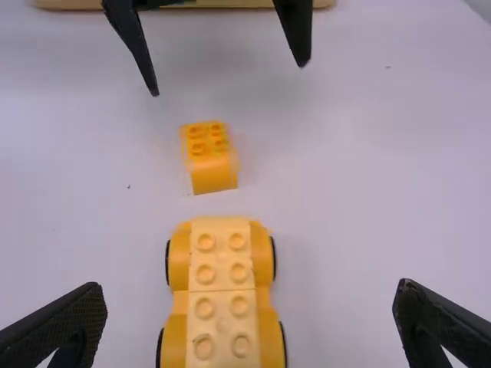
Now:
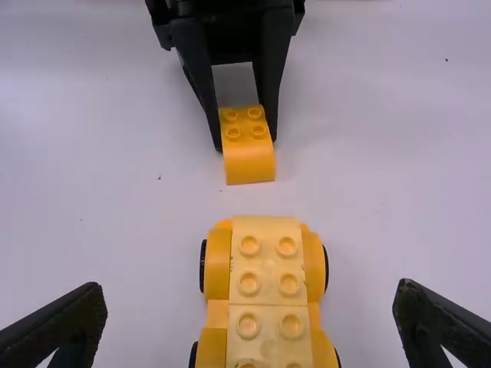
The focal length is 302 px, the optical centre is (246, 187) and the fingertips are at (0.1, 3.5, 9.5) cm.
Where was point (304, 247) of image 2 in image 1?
[252, 240]
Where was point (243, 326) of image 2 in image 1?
[200, 308]
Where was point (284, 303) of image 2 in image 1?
[234, 287]
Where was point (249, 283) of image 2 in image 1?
[205, 274]
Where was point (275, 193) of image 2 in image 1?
[236, 198]
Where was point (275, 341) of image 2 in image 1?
[227, 319]
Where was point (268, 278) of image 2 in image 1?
[221, 268]
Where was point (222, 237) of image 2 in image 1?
[183, 237]
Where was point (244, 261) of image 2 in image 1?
[201, 255]
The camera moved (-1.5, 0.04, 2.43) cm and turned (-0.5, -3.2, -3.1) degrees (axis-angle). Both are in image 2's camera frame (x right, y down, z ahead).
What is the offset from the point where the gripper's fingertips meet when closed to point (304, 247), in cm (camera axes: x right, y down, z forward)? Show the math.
In image 1: (252, 240)
Lens distortion: small
Corrected for the turn = (252, 240) rotated by (0.5, 3.2, 3.1) degrees = (266, 238)
Disparity in x = 266 - 304 = -38 px
Pixels from centre = 266 - 246 = 20 px
Depth = (focal length · move right - pixels from centre · move ahead) / disparity = (302 · (-1.5) - 20 · 2.43) / (-38) = (-453 - 48.6) / (-38) = -501.6 / (-38) = 13.2 cm
Right of the camera = (x - centre x) · depth / focal length = (304 - 246) · 13.2 / 302 = 2.5 cm
Down from the camera = (y - centre y) · depth / focal length = (247 - 187) · 13.2 / 302 = 2.6 cm
Offset = (right, down, depth) - fingertips = (2.5, 2.6, 13.2) - (0.1, 3.5, 9.5) = (2.4, -0.9, 3.7) cm
Between the fingers? no
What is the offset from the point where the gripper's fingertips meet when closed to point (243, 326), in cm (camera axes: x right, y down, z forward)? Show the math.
In image 1: (200, 308)
Lens distortion: small
Corrected for the turn = (200, 308) rotated by (0.5, 3.2, 3.1) degrees = (211, 302)
Disparity in x = 211 - 243 = -32 px
Pixels from centre = 211 - 246 = -35 px
Depth = (focal length · move right - pixels from centre · move ahead) / disparity = (302 · (-1.5) - (-35) · 2.43) / (-32) = (-453 - (-85.05)) / (-32) = -367.95 / (-32) = 11.5 cm
Right of the camera = (x - centre x) · depth / focal length = (243 - 246) · 11.5 / 302 = -0.1 cm
Down from the camera = (y - centre y) · depth / focal length = (326 - 187) · 11.5 / 302 = 5.3 cm
Offset = (right, down, depth) - fingertips = (-0.1, 5.3, 11.5) - (0.1, 3.5, 9.5) = (-0.2, 1.8, 2.0) cm
Between the fingers? no
